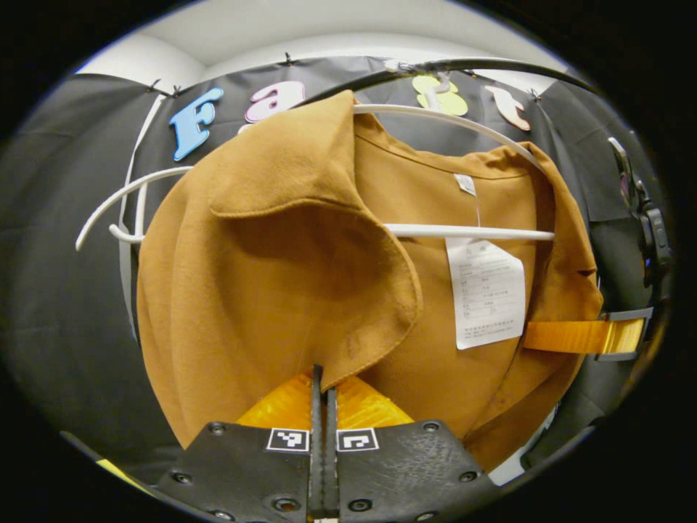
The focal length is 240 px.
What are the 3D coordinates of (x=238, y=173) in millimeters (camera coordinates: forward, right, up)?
(83, -45, 43)

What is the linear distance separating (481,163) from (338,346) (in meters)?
0.184

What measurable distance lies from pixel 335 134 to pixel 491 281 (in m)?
0.125

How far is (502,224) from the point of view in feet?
0.441

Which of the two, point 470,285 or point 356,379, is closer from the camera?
point 356,379

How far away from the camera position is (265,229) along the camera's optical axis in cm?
9.6

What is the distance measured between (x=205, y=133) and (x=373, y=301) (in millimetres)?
812

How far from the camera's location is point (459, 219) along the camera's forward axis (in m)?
0.130

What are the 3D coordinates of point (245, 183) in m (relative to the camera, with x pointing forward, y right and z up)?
(0.081, -0.040, 0.036)

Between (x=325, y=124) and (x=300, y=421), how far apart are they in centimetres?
14.6

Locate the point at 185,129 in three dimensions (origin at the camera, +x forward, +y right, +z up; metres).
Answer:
(0.538, -0.555, 0.539)

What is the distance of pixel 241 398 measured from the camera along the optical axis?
0.087 metres

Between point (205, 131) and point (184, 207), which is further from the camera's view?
point (205, 131)

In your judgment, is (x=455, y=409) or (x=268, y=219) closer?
(x=268, y=219)

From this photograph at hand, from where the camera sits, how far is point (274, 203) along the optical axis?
0.258 feet

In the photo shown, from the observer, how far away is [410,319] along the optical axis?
0.294 feet

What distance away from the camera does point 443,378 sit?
123 mm

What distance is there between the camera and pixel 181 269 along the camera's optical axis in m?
0.083

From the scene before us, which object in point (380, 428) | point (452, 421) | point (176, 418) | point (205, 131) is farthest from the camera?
point (205, 131)

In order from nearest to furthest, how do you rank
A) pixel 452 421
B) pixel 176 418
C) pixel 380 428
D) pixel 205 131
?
pixel 380 428, pixel 176 418, pixel 452 421, pixel 205 131

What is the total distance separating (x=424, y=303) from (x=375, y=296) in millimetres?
41

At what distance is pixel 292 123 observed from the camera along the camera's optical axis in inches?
3.44

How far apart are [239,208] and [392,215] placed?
0.077 m
